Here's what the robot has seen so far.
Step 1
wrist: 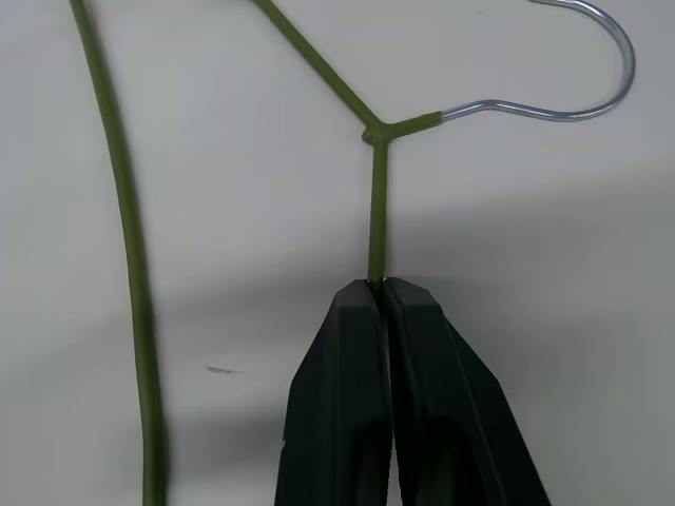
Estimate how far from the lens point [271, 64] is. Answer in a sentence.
The camera sees point [271, 64] at a depth of 12.1cm.
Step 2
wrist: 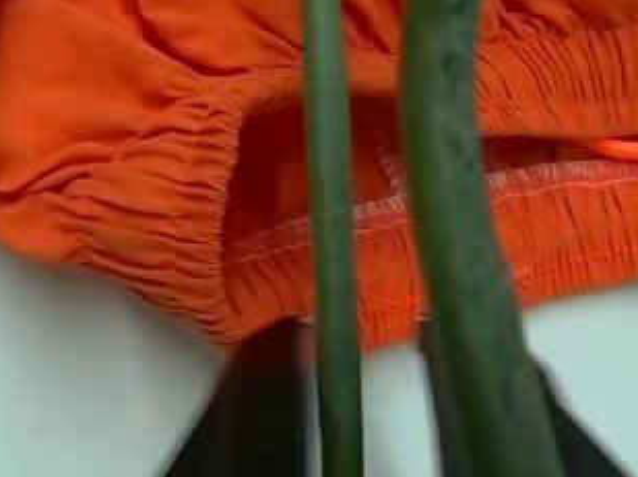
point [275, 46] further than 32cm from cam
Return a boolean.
False
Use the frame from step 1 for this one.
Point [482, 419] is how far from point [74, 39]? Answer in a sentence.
The distance separating point [74, 39] and point [482, 419] is roughly 15.5cm.
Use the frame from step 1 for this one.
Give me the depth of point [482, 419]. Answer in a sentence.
The range from the camera to point [482, 419] is 6.1cm.
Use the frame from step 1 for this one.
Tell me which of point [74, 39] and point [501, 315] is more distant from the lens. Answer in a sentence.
For point [74, 39] versus point [501, 315], the deeper object is point [74, 39].
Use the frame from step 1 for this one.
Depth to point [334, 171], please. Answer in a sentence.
Point [334, 171] appears at a camera distance of 11.0cm.
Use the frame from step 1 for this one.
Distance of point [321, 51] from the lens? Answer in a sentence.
Point [321, 51] sits 12.1cm from the camera.
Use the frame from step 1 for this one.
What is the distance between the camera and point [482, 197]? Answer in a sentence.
From where the picture was taken, point [482, 197] is about 10.7cm away.
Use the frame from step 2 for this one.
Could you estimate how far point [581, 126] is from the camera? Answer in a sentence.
Point [581, 126] lies at roughly 17.1cm from the camera.
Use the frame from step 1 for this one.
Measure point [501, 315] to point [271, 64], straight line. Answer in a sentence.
The distance from point [501, 315] to point [271, 64] is 9.4cm.
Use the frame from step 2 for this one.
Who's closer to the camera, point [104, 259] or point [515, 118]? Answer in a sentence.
Of point [515, 118] and point [104, 259], the one nearer the lens is point [104, 259].
